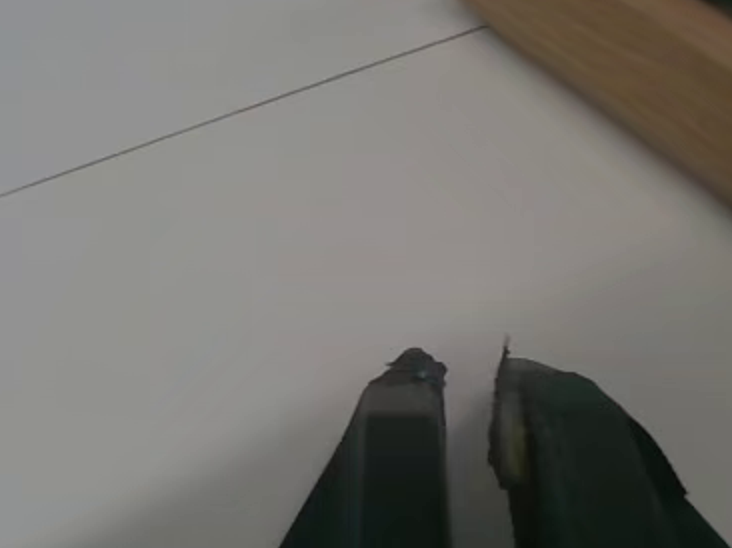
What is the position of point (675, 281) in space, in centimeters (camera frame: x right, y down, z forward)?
(4.7, 0.1, 11.7)

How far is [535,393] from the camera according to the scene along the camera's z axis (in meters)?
0.08

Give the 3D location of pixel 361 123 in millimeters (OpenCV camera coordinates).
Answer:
(-1, -27, 143)

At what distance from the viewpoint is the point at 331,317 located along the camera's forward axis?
11.5 centimetres

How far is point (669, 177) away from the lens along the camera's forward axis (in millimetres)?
130

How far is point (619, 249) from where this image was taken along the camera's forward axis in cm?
12.1

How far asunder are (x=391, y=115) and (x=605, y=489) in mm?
93

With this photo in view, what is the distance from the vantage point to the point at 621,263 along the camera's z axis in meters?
0.12

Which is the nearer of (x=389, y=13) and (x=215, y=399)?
(x=215, y=399)

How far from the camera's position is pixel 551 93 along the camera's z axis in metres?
0.15

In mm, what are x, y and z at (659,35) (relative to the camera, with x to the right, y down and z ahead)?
(46, -37, 123)

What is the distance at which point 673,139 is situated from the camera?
128 millimetres

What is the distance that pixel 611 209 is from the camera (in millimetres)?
127

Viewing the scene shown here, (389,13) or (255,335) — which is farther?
(389,13)

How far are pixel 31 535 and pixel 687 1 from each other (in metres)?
0.12

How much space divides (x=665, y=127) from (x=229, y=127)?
2.98 inches

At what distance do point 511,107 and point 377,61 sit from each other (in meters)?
0.03

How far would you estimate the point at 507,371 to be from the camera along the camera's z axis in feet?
0.29

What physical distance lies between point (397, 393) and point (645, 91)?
0.08 meters
